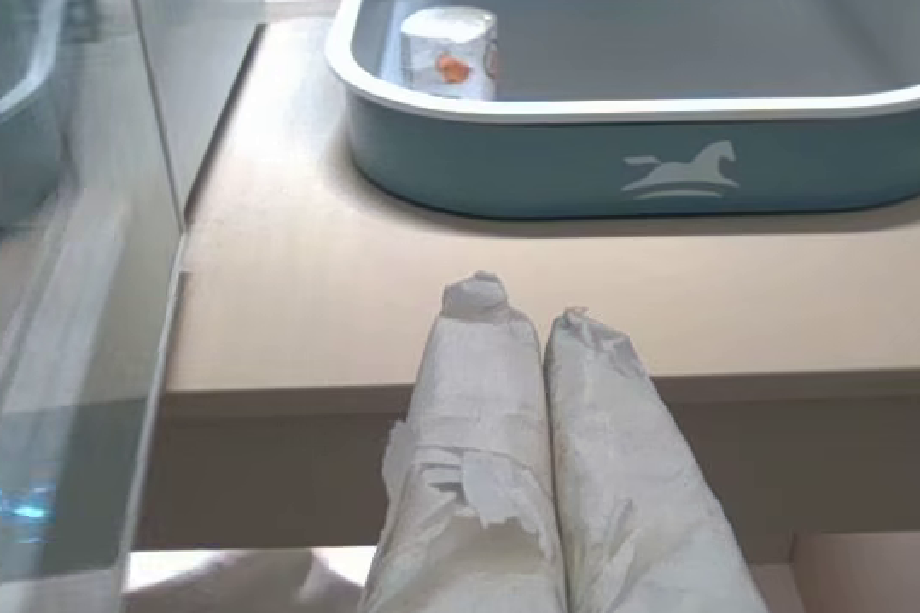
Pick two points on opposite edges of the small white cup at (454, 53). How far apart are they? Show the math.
Real span ≈ 5.6 cm
Edge pixels: (393, 53), (497, 53)
Span in the image = 497 - 393 = 104 px
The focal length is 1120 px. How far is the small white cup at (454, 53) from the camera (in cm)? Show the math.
Distance = focal length × real span / span in the image = 1120 × 5.6 / 104 = 60.3 cm
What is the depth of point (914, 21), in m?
0.641
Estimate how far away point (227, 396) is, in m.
0.464
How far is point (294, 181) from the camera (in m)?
0.594
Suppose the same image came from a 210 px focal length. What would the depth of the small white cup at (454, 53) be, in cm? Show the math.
Distance = focal length × real span / span in the image = 210 × 5.6 / 104 = 11.3 cm
